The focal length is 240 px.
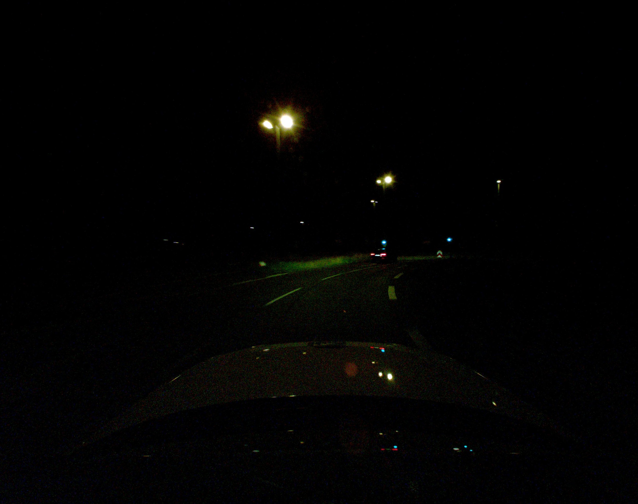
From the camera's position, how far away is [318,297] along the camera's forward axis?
7.70 metres

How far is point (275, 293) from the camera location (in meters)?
8.23

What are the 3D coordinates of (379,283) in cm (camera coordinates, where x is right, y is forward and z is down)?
(264, 1122, 151)

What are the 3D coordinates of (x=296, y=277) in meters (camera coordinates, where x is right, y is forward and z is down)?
(-1.45, 13.03, 1.46)

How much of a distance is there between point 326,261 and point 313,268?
10.0 ft

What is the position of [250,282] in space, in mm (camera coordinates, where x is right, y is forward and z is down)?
(-3397, 11068, 1445)

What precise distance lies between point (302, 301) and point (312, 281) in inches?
183

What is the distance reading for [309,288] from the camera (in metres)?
9.53

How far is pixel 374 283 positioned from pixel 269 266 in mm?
7917

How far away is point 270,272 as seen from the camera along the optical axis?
16.0 m

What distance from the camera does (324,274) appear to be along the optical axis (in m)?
15.0

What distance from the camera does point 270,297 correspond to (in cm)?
756

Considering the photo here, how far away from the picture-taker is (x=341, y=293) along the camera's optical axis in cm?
835

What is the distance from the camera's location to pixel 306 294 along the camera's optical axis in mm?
8225

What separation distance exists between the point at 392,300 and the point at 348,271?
29.8 ft

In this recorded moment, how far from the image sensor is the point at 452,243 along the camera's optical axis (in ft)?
173
